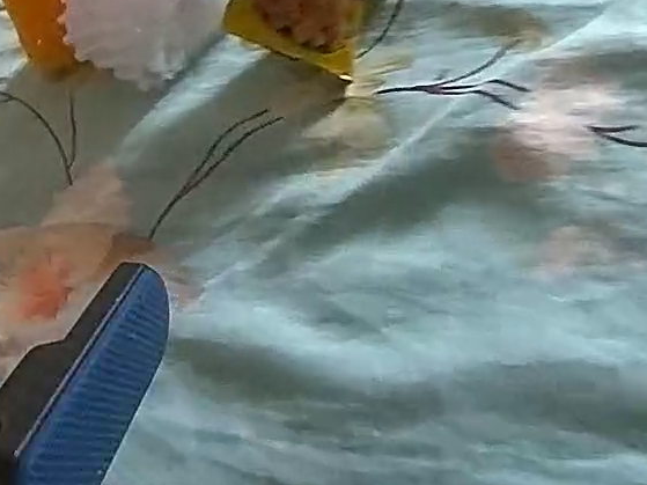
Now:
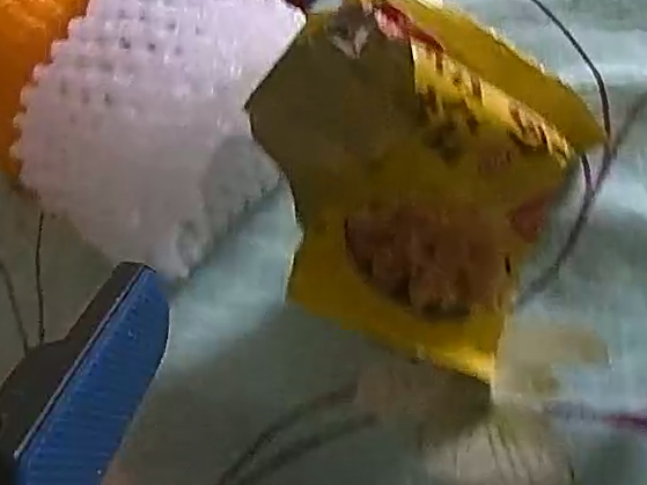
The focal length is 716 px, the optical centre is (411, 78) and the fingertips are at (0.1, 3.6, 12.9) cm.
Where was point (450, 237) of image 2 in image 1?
out of view
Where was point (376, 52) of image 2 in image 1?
out of view
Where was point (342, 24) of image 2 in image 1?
out of view
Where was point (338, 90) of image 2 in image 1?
out of view
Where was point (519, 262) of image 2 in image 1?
[356, 15]
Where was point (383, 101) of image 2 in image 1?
out of view
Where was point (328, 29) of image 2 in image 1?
out of view
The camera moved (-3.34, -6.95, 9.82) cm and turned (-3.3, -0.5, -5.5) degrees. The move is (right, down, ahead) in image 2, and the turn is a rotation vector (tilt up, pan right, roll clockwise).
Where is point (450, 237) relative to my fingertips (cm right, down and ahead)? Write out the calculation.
Same point in image 1: out of view, so can't triangulate
Depth by eye ≈ 12.1 cm
Right of the camera = (x - centre x) * depth / focal length = (450 - 411) * 12.1 / 716 = 0.7 cm
Down from the camera = (y - centre y) * depth / focal length = (237 - 78) * 12.1 / 716 = 2.7 cm
Offset = (right, down, depth) - fingertips = (0.7, 2.7, 12.1) - (0.1, 3.6, 12.9) = (0.6, -0.9, -0.8) cm
Between the fingers? maybe
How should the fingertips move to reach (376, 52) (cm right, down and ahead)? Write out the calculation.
Same point in image 1: out of view, so can't triangulate
Depth by eye ≈ 11.5 cm
Right of the camera = (x - centre x) * depth / focal length = (376 - 411) * 11.5 / 716 = -0.6 cm
Down from the camera = (y - centre y) * depth / focal length = (52 - 78) * 11.5 / 716 = -0.4 cm
Offset = (right, down, depth) - fingertips = (-0.6, -0.4, 11.5) - (0.1, 3.6, 12.9) = (-0.7, -4.0, -1.4) cm
Between the fingers? no
